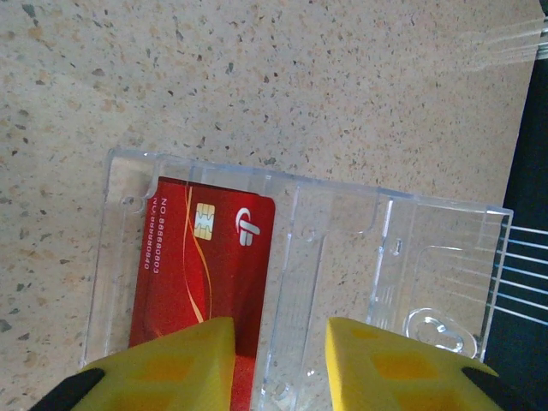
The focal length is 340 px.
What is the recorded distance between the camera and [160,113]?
0.421 feet

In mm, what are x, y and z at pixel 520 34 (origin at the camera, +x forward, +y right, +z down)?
(380, 280, -199)

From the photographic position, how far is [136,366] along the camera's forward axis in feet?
0.216

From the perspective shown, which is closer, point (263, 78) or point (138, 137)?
point (138, 137)

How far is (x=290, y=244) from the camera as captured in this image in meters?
0.184

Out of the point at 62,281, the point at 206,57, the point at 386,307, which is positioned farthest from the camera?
the point at 386,307

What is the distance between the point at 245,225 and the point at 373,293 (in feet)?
0.609

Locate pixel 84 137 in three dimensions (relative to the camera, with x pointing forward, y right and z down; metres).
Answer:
(0.113, -0.065, -0.024)

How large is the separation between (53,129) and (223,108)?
65 mm

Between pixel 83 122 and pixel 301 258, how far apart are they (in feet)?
0.414

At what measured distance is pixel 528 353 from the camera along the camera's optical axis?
42.7cm

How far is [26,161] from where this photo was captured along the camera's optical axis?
0.103 m

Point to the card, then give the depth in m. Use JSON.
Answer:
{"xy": [205, 265], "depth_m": 0.102}

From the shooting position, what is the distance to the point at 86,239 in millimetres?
118

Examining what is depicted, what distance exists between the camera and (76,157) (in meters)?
0.112

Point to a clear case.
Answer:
[342,248]

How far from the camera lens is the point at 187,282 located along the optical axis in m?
0.107

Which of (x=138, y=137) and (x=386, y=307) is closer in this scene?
(x=138, y=137)

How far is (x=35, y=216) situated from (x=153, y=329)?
5.4cm
